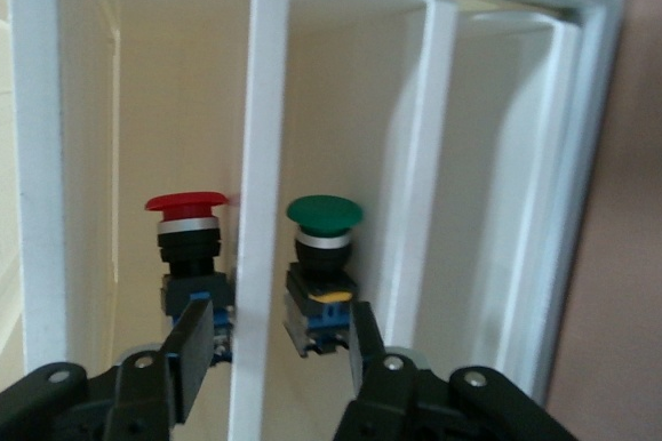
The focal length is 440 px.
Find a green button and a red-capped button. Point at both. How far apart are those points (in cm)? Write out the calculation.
Green button: at (321, 215), depth ≈ 21.7 cm
Red-capped button: at (192, 203), depth ≈ 19.8 cm
Gap across the image ≈ 5.9 cm
Depth gap = 21.7 − 19.8 = 1.9 cm
Distance = √(gap across the image² + depth gap²) = √(5.9² + 1.9²) = 6.2 cm
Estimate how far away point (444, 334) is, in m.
0.26
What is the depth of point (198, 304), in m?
0.16
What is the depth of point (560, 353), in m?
0.21
